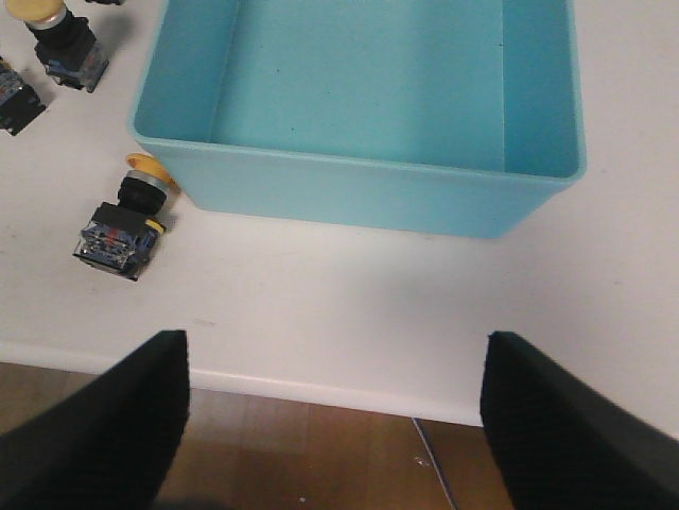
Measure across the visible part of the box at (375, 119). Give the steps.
Actual size ≈ 24.0 cm
Endpoints: (129, 119), (580, 119)
Size in pixels = 580 − 129 = 451 px
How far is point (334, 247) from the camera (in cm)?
36.7
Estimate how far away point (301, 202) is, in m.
0.34
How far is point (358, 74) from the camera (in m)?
0.41
